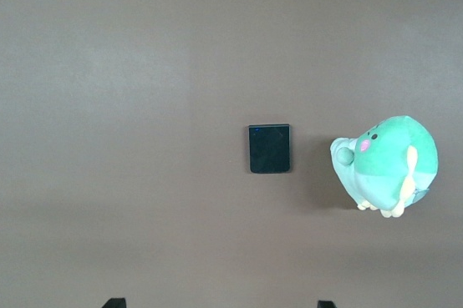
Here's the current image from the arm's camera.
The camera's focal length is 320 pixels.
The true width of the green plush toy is 0.110 meters.
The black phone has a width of 0.071 meters.
